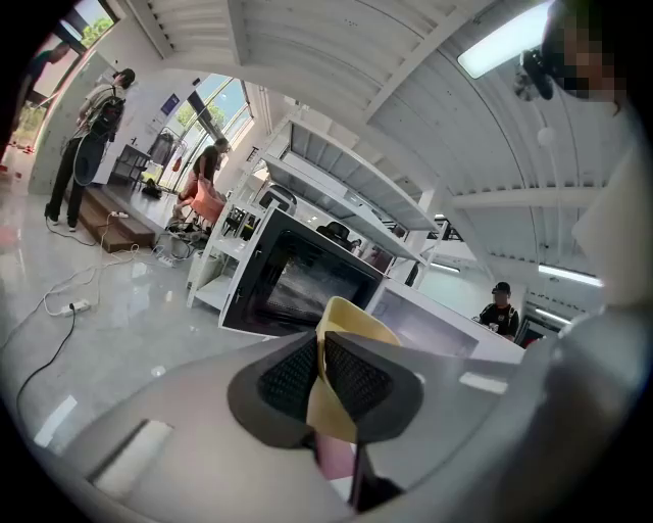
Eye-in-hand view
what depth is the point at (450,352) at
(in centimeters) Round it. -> 42 centimeters.
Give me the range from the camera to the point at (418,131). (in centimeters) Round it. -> 145 centimeters.
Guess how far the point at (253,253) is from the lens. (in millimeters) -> 237 millimeters.
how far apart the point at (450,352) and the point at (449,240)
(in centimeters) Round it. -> 453 centimeters.
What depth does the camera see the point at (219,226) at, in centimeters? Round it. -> 103 centimeters.
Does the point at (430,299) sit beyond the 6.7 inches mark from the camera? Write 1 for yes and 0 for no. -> 1
